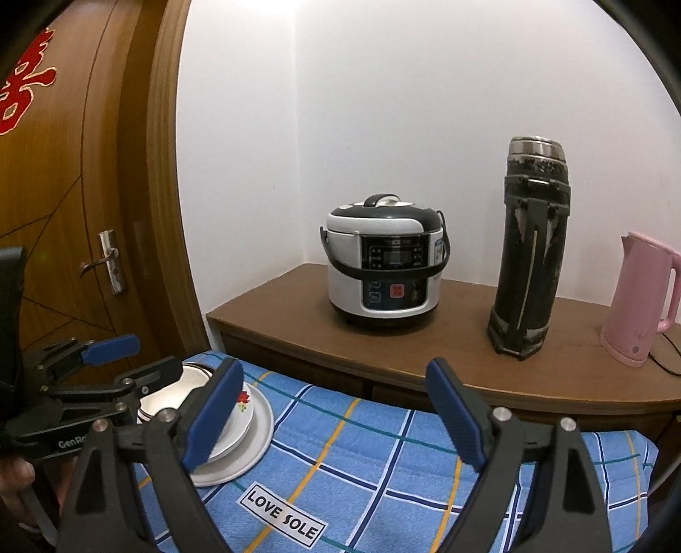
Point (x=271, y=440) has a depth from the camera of 28.8cm.
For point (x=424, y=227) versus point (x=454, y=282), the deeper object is point (x=454, y=282).
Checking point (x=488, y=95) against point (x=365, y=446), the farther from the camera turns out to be point (x=488, y=95).
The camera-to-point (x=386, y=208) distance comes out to 37.7cm.
